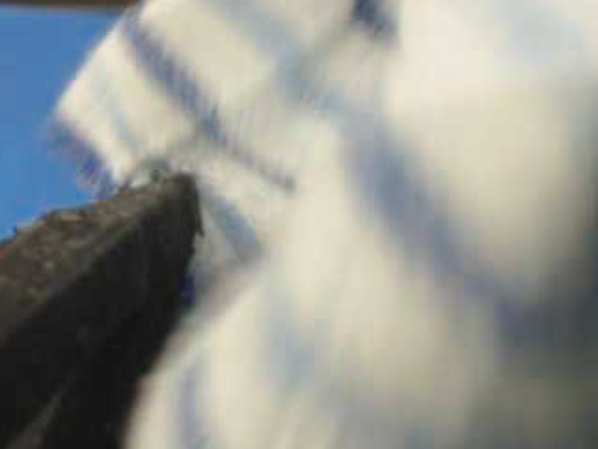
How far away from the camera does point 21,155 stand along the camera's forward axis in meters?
0.60

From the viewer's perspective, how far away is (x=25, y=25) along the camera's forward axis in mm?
682

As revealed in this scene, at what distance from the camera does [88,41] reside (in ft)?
2.19

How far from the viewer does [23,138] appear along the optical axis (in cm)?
61.0

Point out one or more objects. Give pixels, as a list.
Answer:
- towel [522,159]

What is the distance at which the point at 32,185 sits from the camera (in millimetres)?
582

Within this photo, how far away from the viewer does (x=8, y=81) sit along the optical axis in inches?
25.48
